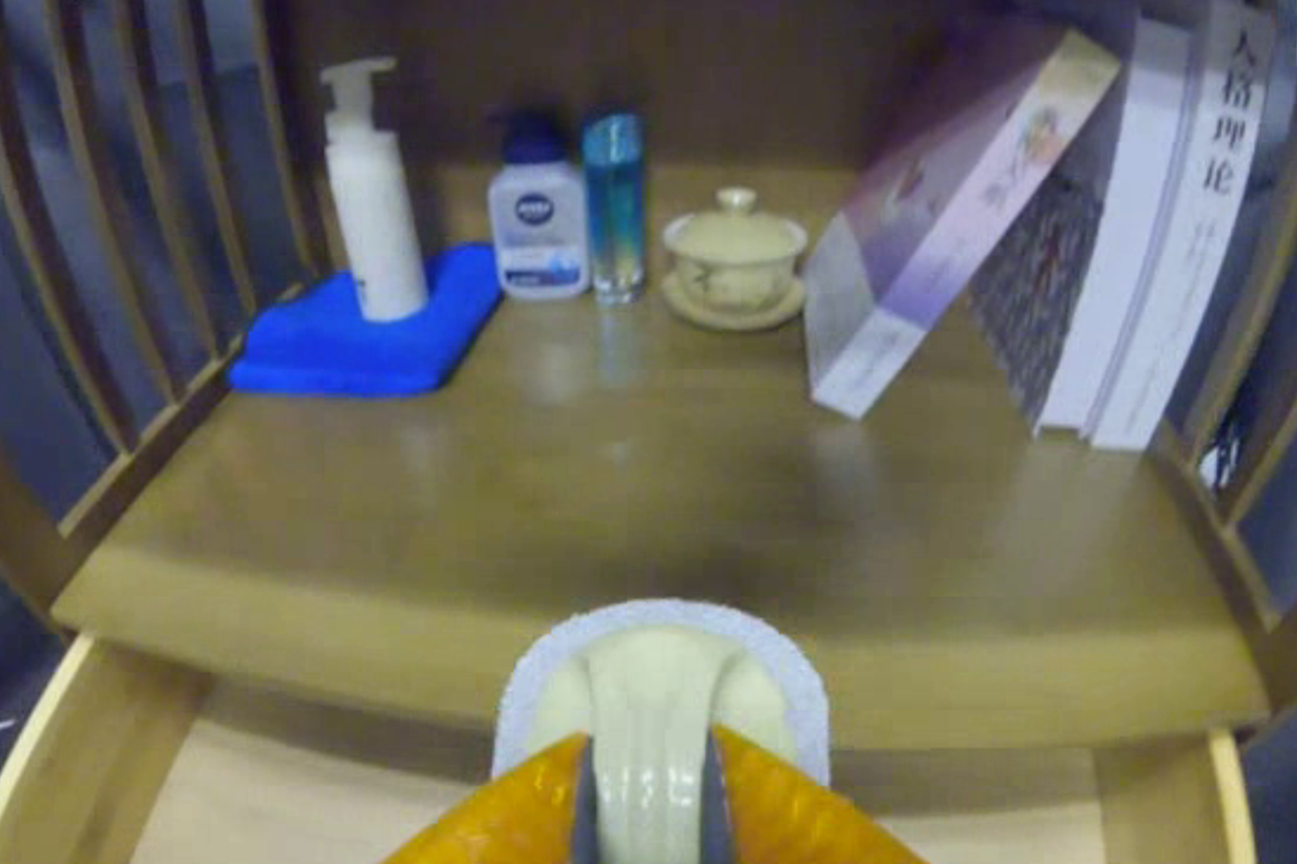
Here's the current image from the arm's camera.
Consider the lidded cream cup. Is the small white bottle at <538, 218> to its right or its left in the image?
Left.
With an aperture of 10 cm, is the gripper too narrow for the lidded cream cup? (Y/N)
N.
For a robot that picked up the small white bottle at <538, 218>, which way would it carry it to reach the open wooden drawer at <249, 806>, left or right in the frame?
Left.
Going by the photo, to move the blue cloth at <356, 344> to where the lidded cream cup is, would you go right or left?
Right.
